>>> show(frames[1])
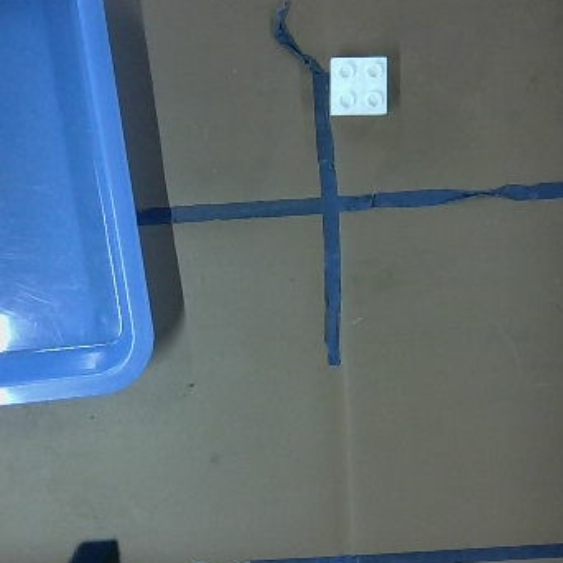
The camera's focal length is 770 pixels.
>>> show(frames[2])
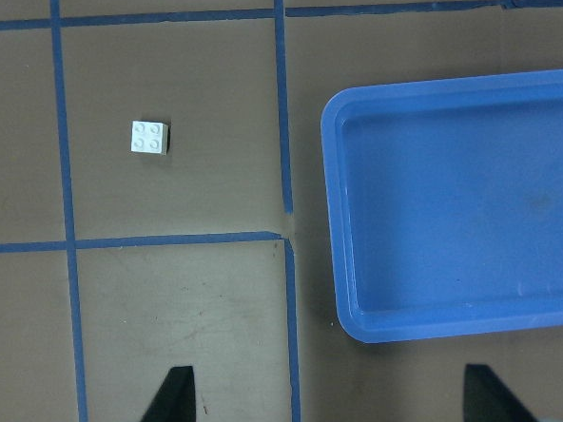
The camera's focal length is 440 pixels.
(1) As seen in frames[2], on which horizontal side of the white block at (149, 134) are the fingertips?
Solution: right
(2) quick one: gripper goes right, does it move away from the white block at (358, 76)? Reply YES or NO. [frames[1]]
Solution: NO
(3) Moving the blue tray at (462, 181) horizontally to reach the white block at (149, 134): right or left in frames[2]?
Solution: left
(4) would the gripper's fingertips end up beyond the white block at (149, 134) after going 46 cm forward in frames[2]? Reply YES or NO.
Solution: YES
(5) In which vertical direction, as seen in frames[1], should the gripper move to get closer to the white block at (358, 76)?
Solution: up
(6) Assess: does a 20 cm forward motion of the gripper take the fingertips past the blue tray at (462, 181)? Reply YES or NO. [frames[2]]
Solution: NO
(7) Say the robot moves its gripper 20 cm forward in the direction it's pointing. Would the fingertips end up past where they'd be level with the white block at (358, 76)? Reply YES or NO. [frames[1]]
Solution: NO
